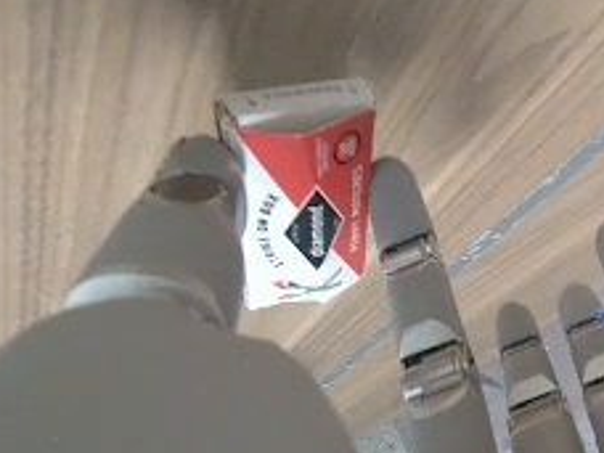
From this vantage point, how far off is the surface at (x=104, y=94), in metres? 0.198
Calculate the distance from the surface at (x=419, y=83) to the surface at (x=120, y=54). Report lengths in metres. 0.094
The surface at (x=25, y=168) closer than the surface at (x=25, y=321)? yes
